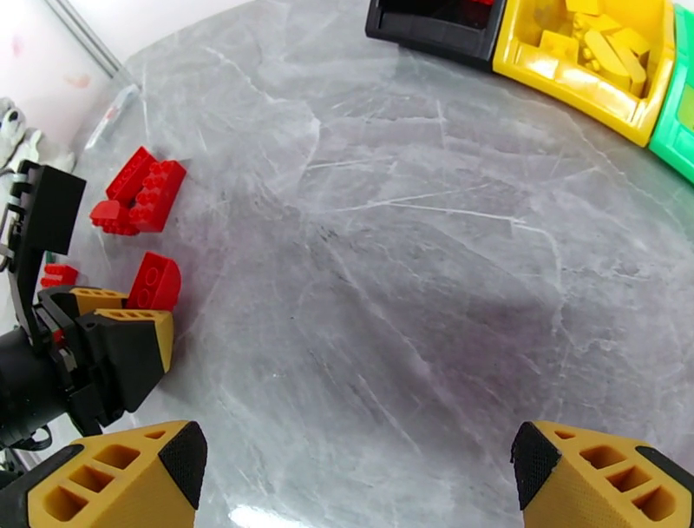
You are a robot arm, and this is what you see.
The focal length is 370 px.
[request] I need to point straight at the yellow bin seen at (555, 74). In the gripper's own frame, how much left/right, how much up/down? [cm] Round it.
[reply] 13 cm right and 11 cm up.
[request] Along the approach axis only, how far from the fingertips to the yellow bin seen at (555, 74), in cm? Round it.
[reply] 16 cm.
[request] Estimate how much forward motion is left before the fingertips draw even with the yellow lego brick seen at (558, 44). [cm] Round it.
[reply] 21 cm.
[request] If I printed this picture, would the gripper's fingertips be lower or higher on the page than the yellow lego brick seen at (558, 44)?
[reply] Lower.
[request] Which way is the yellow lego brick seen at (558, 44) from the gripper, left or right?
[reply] Right.
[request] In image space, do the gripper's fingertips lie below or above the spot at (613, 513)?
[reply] Above.
